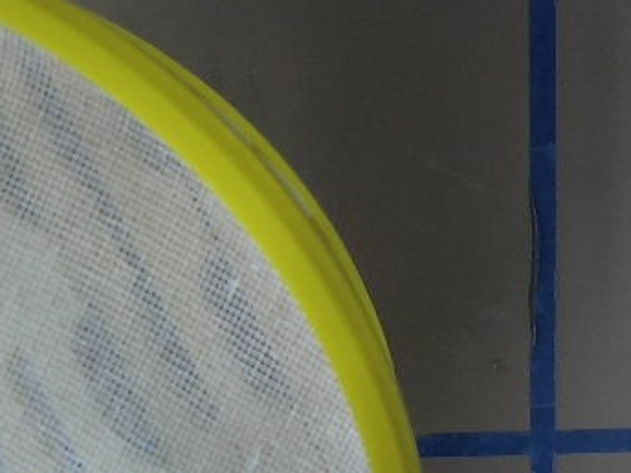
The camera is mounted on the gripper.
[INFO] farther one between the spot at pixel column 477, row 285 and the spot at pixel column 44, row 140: The spot at pixel column 477, row 285
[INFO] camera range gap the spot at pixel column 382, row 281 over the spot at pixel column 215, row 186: 20.2 centimetres
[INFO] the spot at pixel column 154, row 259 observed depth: 16.0 centimetres
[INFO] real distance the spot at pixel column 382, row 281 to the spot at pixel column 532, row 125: 8.2 centimetres
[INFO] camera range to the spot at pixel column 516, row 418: 33.4 centimetres
